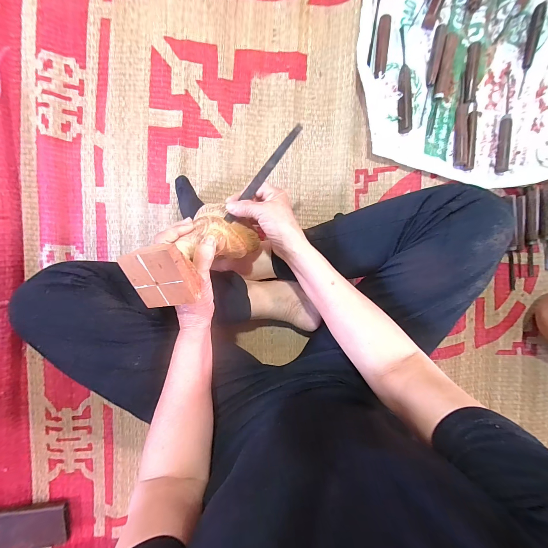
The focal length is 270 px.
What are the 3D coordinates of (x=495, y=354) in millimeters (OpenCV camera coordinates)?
(458, 165, 548)

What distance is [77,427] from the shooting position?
0.509m

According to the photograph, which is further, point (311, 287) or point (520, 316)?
point (520, 316)

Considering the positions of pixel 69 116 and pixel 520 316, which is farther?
pixel 520 316

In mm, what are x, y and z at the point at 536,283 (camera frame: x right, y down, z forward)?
(536, 20, 543)

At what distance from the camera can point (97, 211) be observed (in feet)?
1.619

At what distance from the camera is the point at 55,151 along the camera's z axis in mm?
469

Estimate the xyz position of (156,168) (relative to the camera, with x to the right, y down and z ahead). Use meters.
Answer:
(-0.218, -0.195, 0.492)

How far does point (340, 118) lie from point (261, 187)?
0.253 m

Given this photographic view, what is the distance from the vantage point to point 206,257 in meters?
0.324

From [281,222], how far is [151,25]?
459mm

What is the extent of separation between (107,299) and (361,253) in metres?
0.344

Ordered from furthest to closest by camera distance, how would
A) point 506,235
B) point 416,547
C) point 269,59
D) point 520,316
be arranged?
point 520,316 → point 269,59 → point 506,235 → point 416,547

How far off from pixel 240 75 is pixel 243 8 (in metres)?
0.115

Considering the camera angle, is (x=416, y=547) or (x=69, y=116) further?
(x=69, y=116)

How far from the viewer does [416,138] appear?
510 mm

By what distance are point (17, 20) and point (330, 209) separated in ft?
2.089

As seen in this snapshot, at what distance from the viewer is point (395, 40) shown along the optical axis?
1.609 ft

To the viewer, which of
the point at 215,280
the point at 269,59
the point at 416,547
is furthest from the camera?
the point at 269,59

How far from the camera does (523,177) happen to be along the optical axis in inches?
20.26

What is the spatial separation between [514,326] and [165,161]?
76.8 centimetres

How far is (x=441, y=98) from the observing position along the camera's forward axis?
0.498 meters

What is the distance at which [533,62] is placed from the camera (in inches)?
19.61
